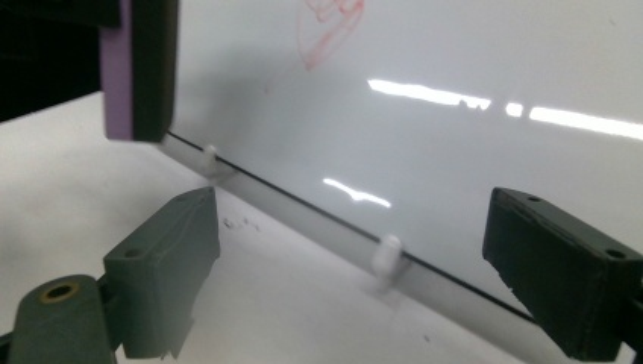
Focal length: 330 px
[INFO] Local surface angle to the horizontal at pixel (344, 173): 49°
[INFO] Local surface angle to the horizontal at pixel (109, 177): 0°
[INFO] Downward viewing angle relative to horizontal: 39°
